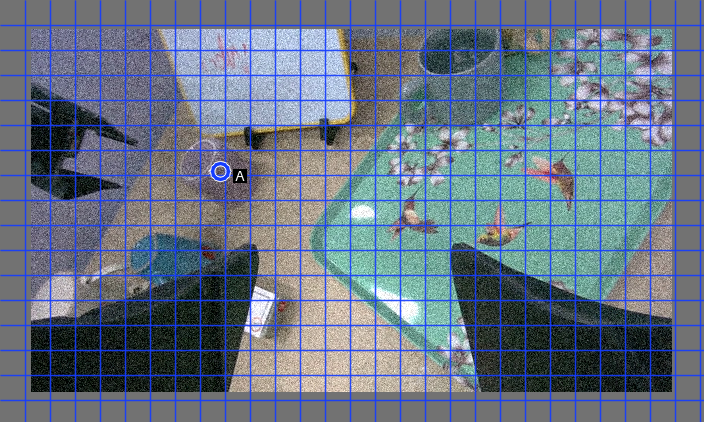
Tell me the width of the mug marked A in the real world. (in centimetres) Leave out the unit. 8.0
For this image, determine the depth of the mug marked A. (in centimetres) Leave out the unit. 47.4
